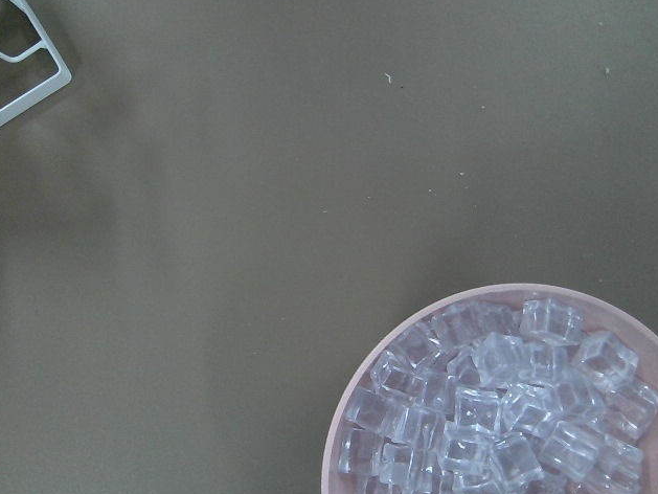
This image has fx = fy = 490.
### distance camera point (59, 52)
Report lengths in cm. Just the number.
34.6

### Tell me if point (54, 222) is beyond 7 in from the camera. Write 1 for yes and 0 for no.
1

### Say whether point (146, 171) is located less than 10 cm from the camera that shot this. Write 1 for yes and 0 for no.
0

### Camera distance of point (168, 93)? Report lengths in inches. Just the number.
13.5

